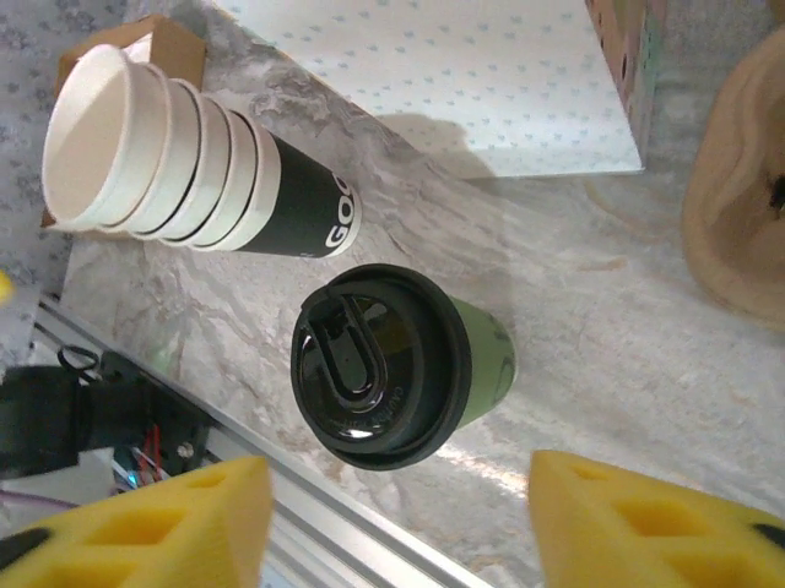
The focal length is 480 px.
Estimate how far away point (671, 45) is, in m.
0.254
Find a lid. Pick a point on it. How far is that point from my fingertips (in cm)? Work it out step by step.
Where the fingertips would meet: at (399, 475), depth ≈ 9.3 cm
Lid: at (374, 373), depth ≈ 19.1 cm
Forward = object depth − fingertip depth = 19.1 − 9.3 = 9.8 cm
Right of the fingertips ≈ -0.9 cm
Down from the fingertips ≈ -0.4 cm
Distance = √(forward² + right² + down²) = √(9.8² + (-0.9)² + (-0.4)²) = 9.8 cm
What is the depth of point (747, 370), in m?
0.223
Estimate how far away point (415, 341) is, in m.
0.184
